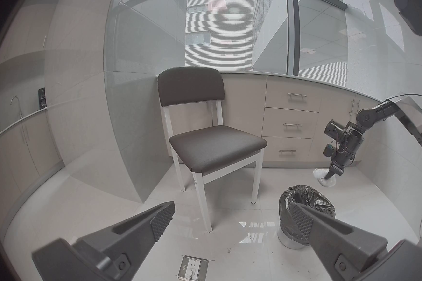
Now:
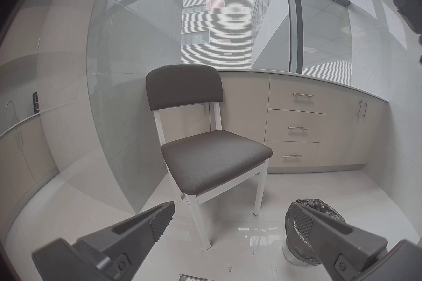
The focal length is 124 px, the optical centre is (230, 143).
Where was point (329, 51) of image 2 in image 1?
[325, 53]
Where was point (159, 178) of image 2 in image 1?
[163, 170]
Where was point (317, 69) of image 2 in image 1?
[315, 70]
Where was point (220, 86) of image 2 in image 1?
[222, 86]
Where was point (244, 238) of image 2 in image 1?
[242, 223]
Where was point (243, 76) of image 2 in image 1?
[243, 78]
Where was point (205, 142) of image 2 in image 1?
[209, 134]
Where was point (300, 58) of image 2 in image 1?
[296, 60]
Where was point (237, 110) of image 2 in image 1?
[237, 108]
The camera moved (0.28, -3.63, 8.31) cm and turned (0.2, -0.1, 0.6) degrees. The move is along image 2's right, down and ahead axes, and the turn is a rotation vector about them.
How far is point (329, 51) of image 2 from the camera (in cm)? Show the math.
Match in image 1: (325, 53)
Lens distortion: too large to triangulate
Depth by eye ≈ 88.1 cm
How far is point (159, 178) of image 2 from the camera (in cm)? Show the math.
Match in image 1: (163, 170)
Lens distortion: too large to triangulate
Depth by eye ≈ 89.0 cm
